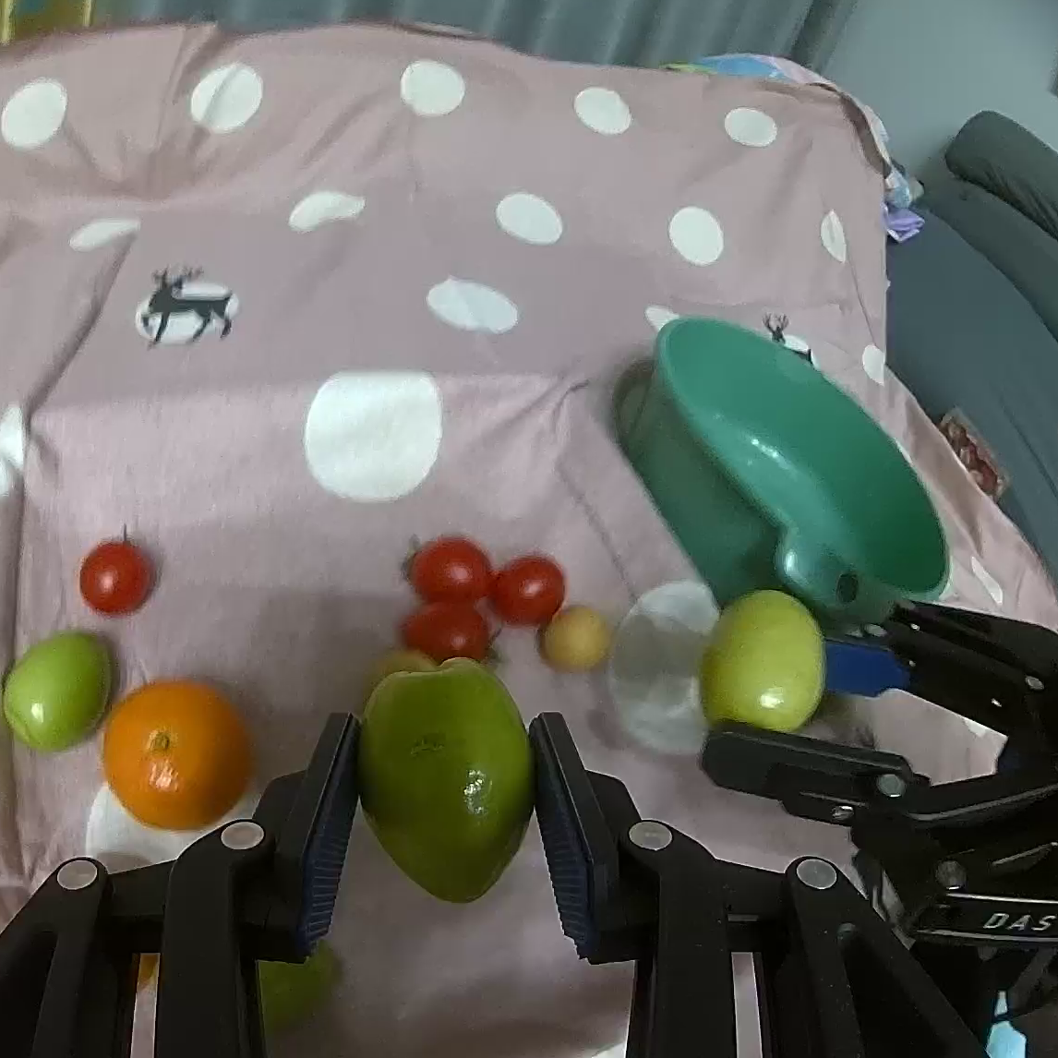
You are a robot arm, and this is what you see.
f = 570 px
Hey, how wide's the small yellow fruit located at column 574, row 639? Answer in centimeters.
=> 3
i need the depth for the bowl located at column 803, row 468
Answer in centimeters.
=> 33
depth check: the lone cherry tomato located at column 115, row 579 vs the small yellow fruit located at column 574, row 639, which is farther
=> small yellow fruit
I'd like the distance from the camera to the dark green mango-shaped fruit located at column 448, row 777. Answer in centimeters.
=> 10
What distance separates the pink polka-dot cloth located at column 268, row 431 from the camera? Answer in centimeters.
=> 24
